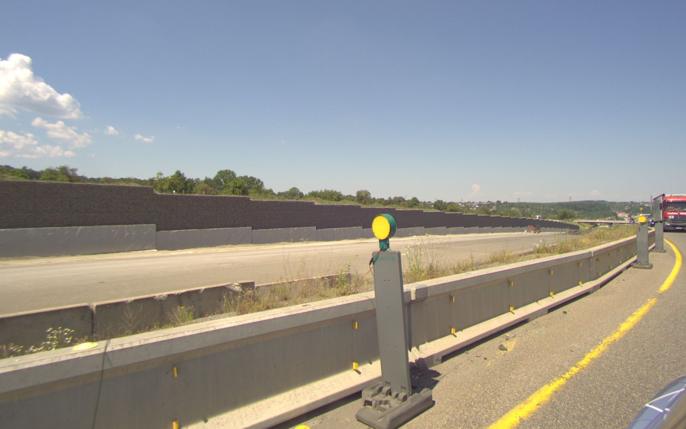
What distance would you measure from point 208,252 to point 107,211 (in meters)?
8.36

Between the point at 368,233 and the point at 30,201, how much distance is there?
1568 inches

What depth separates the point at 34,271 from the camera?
1846 cm

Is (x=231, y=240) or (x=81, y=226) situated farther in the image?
(x=231, y=240)

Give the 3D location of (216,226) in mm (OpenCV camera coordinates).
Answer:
(-12026, 1059, 37378)

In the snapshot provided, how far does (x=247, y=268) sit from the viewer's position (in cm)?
1974

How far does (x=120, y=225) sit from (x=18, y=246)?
21.0 ft

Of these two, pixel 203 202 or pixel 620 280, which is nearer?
pixel 620 280

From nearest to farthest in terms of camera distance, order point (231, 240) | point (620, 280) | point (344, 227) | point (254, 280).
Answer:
point (620, 280) → point (254, 280) → point (231, 240) → point (344, 227)

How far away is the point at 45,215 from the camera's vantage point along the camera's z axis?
2671 cm

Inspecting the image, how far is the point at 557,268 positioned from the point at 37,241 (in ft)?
101

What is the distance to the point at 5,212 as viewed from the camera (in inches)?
987

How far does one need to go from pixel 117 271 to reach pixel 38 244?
12227 millimetres

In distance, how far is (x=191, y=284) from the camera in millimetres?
14860

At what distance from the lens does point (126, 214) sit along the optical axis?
101 ft

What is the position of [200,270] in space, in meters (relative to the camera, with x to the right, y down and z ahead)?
(-6.89, 2.61, 19.09)

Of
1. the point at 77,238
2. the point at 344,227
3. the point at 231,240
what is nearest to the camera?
the point at 77,238

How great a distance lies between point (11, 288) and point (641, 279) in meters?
19.3

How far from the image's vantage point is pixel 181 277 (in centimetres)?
1680

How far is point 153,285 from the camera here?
14748mm

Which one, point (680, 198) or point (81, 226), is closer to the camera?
point (81, 226)

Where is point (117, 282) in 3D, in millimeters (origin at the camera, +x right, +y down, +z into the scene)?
(-8690, 2536, 15212)

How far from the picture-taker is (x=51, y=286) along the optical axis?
14.5 metres
